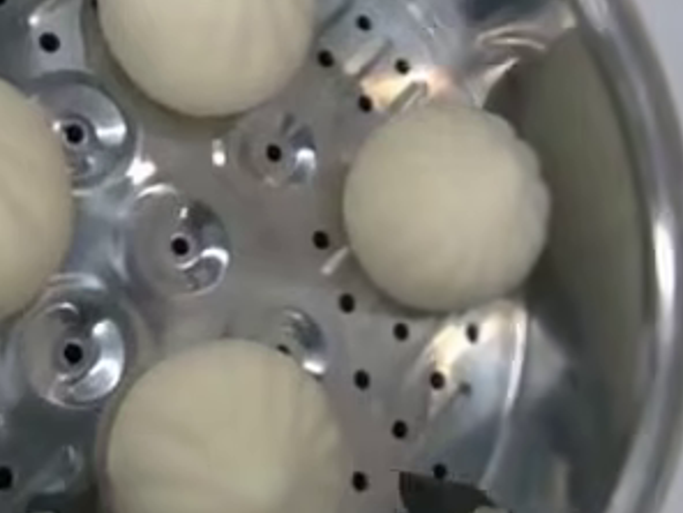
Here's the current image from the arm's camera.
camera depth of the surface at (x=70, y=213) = 0.213 metres.
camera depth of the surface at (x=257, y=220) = 0.268 metres.
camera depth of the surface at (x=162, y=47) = 0.233 metres.
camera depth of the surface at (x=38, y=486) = 0.216 metres.
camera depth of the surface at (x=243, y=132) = 0.272 metres.
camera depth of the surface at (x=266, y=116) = 0.278 metres.
